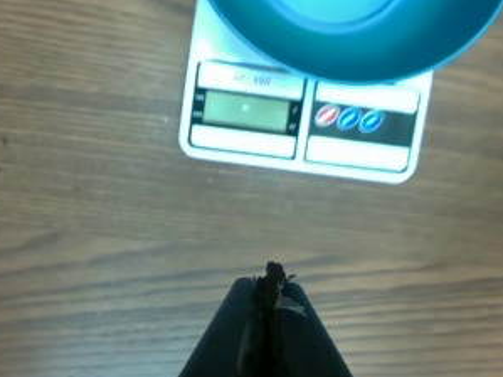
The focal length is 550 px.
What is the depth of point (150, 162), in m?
0.354
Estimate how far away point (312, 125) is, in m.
0.345
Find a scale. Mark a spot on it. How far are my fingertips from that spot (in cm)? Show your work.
Where the fingertips would meet: at (269, 307), depth: about 9.5 cm
Scale: at (278, 120), depth: about 34.4 cm
Forward = object depth - fingertip depth = 34.4 - 9.5 = 24.9 cm
Right of the fingertips: about 0.3 cm
Down from the fingertips: about -3.0 cm
Straight-line distance = sqrt(forward^2 + right^2 + down^2) = sqrt(24.9^2 + 0.3^2 + (-3.0)^2) = 25.1 cm
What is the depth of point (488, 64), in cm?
37.3
